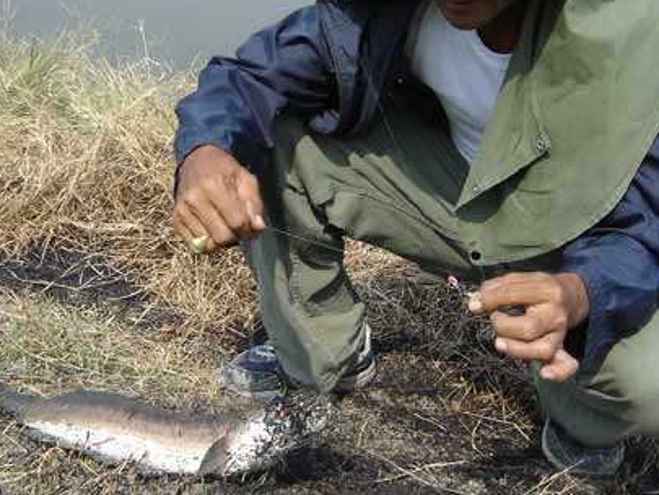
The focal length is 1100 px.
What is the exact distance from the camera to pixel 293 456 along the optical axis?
112 inches

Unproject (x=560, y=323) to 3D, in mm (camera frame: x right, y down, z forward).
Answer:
(446, 146, 2131)

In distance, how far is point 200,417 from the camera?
114 inches

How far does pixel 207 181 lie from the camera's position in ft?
7.94

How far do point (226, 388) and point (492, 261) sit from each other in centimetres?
94

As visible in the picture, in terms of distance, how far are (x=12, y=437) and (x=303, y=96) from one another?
1118 millimetres

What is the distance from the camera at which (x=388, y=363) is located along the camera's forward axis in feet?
11.0

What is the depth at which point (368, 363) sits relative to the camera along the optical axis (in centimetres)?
323

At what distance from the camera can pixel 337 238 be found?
3.03 metres

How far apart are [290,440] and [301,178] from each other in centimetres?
68

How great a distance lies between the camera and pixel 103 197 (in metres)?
3.98

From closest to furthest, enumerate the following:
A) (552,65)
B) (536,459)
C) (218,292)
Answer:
1. (552,65)
2. (536,459)
3. (218,292)

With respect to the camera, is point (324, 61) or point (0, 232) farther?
point (0, 232)

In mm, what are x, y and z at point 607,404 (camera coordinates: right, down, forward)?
(653, 369, 2593)

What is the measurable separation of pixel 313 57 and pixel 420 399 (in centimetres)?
105

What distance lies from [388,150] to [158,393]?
3.06 feet

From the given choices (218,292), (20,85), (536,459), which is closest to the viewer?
(536,459)

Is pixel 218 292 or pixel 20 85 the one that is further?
pixel 20 85

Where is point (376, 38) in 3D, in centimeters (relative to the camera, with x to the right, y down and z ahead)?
(12, -51, 269)

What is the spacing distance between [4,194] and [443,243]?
69.0 inches

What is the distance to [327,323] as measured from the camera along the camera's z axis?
305 cm

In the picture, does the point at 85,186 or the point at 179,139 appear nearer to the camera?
the point at 179,139

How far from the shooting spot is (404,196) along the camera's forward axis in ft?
9.67
